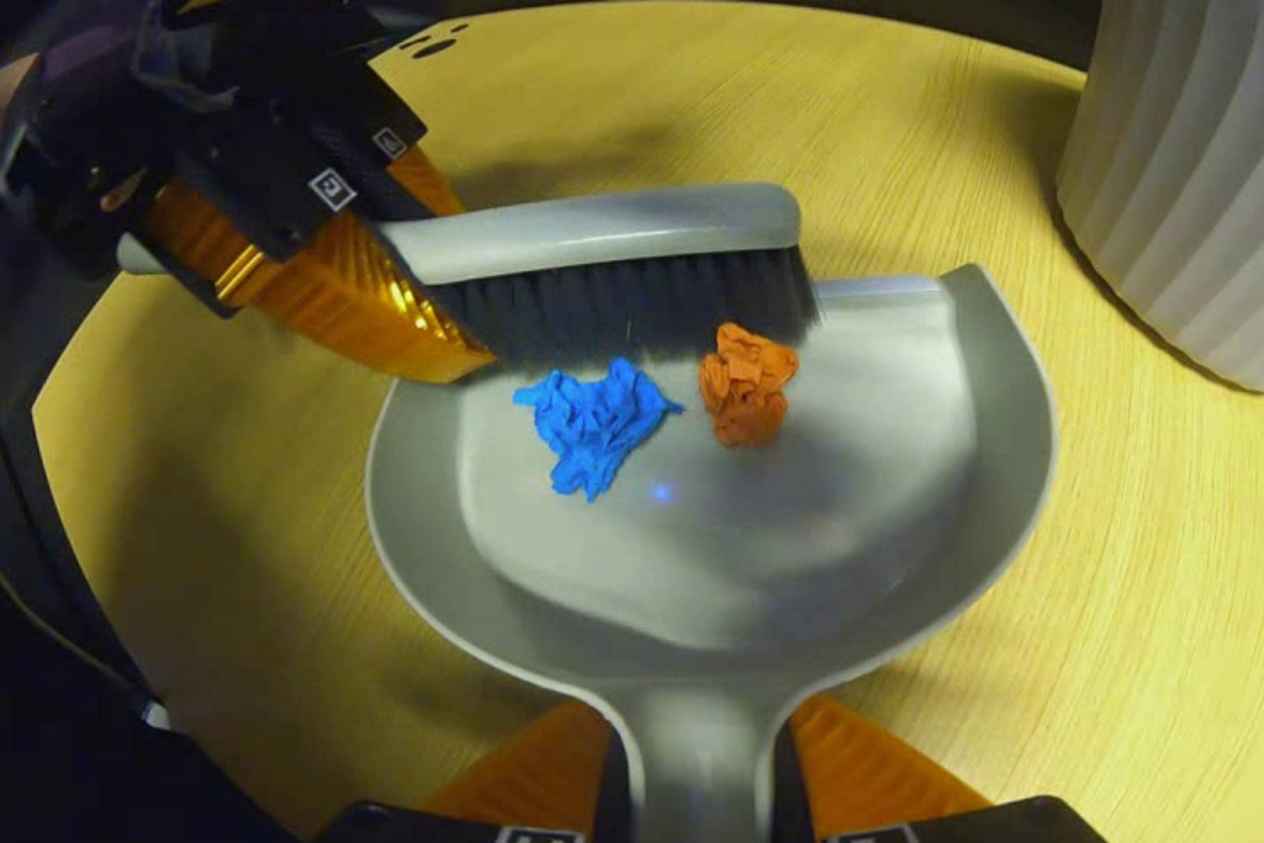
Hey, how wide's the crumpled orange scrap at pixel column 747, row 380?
2.8 centimeters wide.
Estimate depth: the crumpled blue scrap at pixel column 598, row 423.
17.4 centimeters.
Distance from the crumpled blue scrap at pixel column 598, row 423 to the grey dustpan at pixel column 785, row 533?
I'd say 6.8 centimeters.
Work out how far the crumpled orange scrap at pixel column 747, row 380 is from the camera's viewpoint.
I'd say 16.7 centimeters.
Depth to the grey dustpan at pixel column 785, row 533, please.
Estimated at 15.9 centimeters.
